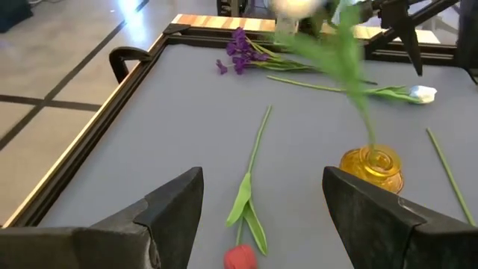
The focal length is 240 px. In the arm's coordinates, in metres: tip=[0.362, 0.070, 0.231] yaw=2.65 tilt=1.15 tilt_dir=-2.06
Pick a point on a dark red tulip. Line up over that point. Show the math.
Dark red tulip: pixel (240, 255)
Spot straight below the gripper: below the image
Error right in the image ~ -0.013 m
Error up in the image ~ 0.037 m
Image right, in the arm's axes = (cos(yaw), sin(yaw)) = (cos(2.65), sin(2.65)) = (-0.882, 0.472)
Image up, in the arm's axes = (-sin(yaw), cos(yaw)) = (-0.472, -0.882)
Move = error right * image right + error up * image up = -0.013 * (-0.882, 0.472) + 0.037 * (-0.472, -0.882) = (-0.006, -0.039) m
Target = tip + move = (0.362, 0.070) + (-0.006, -0.039) = (0.356, 0.031) m
Distance to move = sqrt((-0.006)**2 + (-0.039)**2) = 0.039 m
Lined up before moving (within 0.02 m)? 0.039 >= 0.02, so no
